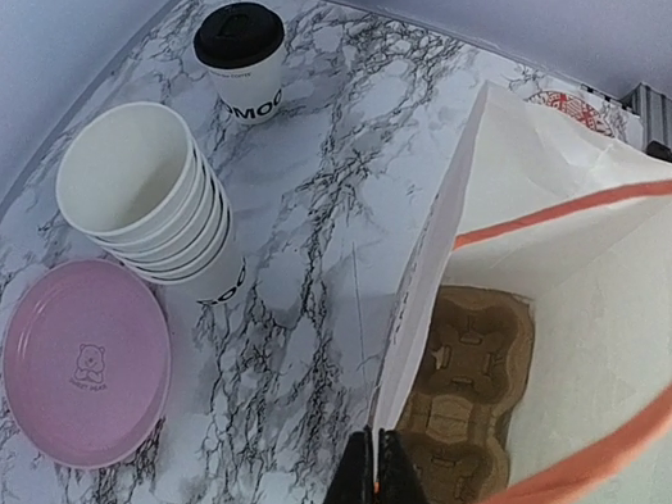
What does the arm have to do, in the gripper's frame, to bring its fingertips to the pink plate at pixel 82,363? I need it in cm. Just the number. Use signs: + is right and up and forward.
-28, -17, 19

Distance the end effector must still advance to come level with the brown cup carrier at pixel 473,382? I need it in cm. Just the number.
18

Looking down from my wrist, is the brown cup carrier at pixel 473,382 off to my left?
no

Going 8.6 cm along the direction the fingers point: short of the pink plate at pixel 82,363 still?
yes

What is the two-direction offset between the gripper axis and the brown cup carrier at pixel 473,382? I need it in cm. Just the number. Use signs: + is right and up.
8, -16

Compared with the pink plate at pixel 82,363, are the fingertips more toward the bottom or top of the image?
bottom

